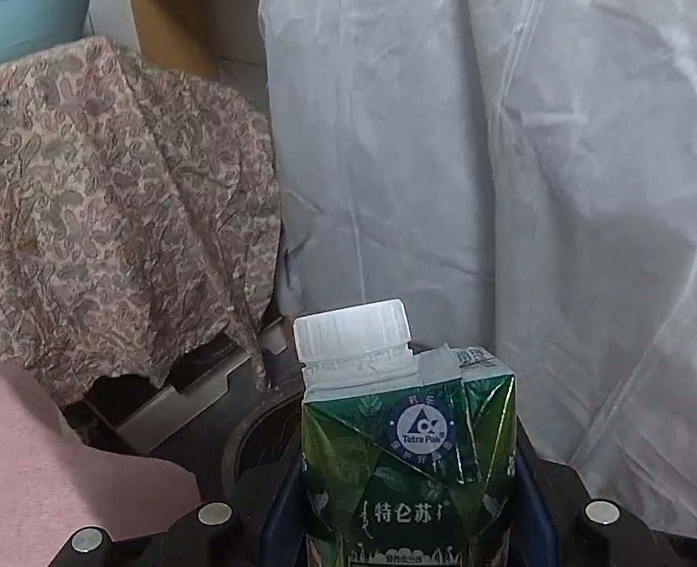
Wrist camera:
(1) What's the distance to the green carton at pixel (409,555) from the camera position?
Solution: I'd estimate 8 centimeters.
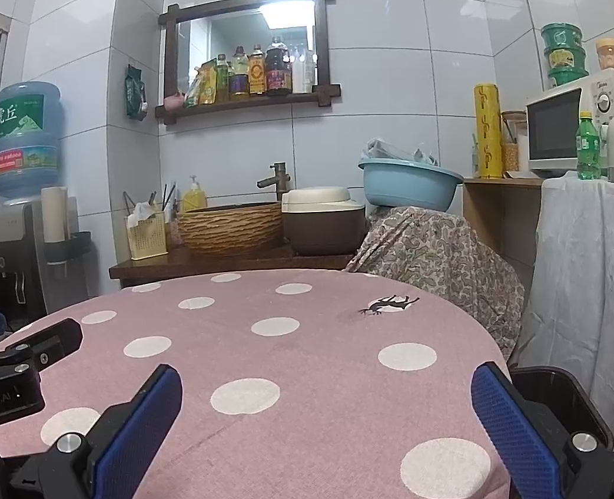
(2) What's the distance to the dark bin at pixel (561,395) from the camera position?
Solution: I'd estimate 52 centimeters.
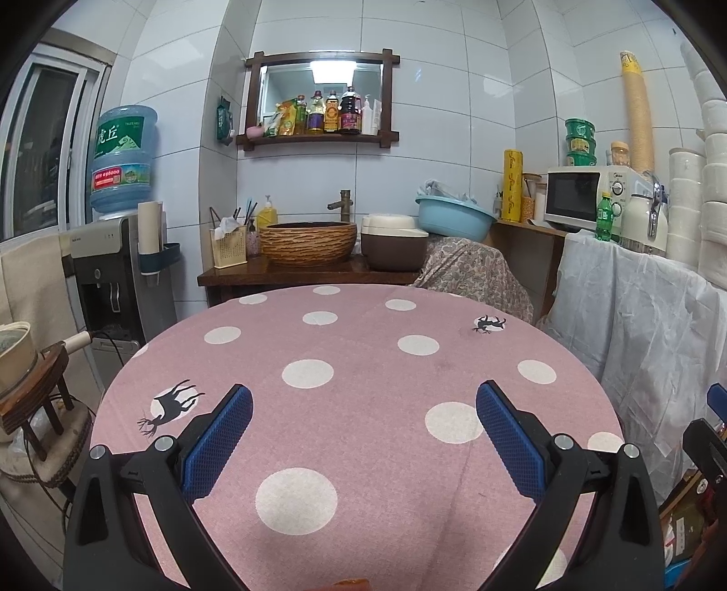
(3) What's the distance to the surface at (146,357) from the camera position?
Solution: I'd estimate 35 centimeters.
